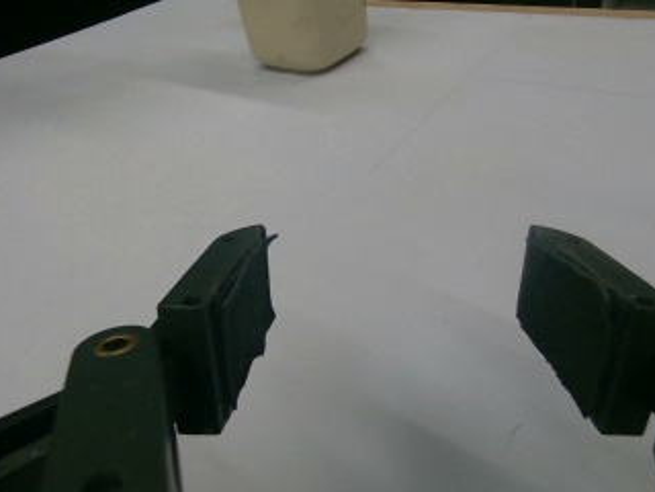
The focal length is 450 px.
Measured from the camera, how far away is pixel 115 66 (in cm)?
43.6

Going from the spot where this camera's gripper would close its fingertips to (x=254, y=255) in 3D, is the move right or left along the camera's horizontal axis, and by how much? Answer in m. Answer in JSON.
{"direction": "left", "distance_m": 0.031}

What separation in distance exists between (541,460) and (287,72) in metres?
0.328

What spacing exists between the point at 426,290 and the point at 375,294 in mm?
19

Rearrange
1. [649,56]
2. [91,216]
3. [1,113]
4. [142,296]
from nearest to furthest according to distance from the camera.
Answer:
[142,296] → [91,216] → [649,56] → [1,113]

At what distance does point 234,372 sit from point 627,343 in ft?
0.213

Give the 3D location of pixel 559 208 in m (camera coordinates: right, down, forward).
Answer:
(0.102, -0.017, 0.187)

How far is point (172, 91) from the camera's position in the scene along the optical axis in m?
0.365

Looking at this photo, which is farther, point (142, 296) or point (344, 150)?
point (344, 150)

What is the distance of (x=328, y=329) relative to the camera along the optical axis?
159 millimetres

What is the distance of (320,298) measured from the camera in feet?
0.561

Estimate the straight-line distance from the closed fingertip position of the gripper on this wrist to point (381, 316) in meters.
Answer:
0.051

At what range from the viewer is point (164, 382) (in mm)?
62

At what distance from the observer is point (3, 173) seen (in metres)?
0.294

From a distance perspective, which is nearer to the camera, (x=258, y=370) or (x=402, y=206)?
(x=258, y=370)

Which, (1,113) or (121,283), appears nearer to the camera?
(121,283)

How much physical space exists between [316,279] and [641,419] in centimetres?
12.4

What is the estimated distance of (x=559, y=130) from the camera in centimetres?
23.4

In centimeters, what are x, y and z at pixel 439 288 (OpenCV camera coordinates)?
(4.2, 1.6, 16.4)

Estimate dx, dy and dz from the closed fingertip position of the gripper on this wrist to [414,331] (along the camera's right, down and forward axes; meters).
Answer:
(0.013, 0.023, 0.041)

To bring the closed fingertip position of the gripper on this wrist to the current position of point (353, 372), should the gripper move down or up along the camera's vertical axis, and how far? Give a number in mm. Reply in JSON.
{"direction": "down", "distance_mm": 34}

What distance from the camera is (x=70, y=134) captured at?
32.6cm

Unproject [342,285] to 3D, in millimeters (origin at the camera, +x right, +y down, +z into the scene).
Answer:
(6, 16, 174)

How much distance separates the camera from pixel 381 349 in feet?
0.488

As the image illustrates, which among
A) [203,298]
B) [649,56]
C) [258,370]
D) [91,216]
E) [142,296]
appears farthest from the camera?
[649,56]

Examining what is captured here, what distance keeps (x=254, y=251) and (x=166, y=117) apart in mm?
272

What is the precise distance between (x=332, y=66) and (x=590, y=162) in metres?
0.218
